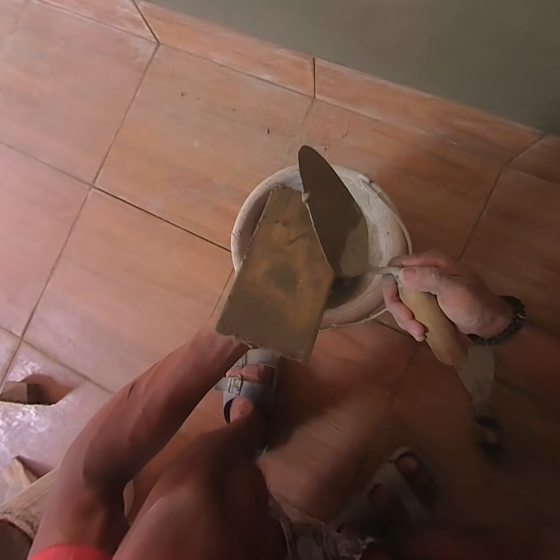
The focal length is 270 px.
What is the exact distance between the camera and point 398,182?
0.56 meters

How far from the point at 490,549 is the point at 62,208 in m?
1.04

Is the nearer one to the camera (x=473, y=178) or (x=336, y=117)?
(x=473, y=178)

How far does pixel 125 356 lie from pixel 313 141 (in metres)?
0.61

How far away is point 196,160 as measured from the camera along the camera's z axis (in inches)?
23.77

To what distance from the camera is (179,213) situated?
23.81 inches

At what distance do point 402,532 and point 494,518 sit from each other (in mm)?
145

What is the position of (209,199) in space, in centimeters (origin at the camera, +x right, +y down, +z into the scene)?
(-15.4, -17.5, 59.9)

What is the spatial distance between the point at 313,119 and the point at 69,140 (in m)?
0.57

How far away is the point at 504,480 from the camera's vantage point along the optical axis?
1.488 feet

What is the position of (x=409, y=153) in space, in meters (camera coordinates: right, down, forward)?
(0.256, -0.251, 0.546)

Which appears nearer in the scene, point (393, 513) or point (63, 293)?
point (393, 513)

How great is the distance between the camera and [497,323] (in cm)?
26.4

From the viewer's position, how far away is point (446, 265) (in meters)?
0.27

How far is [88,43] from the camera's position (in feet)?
2.11

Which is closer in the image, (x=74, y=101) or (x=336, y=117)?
(x=336, y=117)

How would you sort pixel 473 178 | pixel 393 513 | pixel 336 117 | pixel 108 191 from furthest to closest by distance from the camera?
pixel 108 191 → pixel 336 117 → pixel 473 178 → pixel 393 513

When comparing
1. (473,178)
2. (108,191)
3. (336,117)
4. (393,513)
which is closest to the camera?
(393,513)

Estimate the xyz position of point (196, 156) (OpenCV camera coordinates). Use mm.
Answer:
(-183, -271, 603)

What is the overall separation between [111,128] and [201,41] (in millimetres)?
275

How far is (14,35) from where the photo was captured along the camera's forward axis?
2.168 ft

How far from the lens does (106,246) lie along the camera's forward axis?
0.62m

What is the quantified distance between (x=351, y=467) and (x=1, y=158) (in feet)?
3.42
